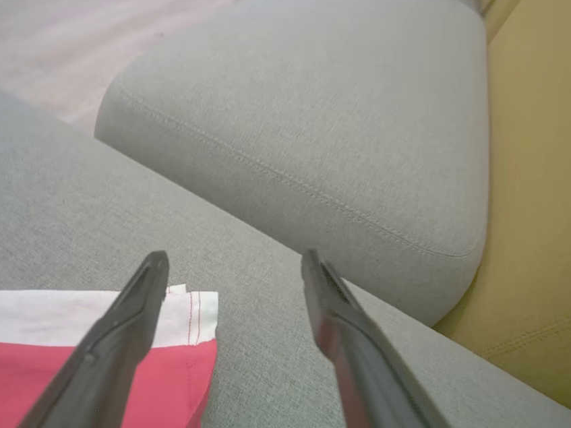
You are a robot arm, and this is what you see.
point-to-point distance the surface at (194, 83)–the surface at (423, 153): 326 mm
3D distance between the surface at (405, 128) and the surface at (153, 27): 1218 mm
the surface at (194, 83) distance to camera: 459 mm
3D dist the surface at (66, 29) to the surface at (326, 375): 1459 mm
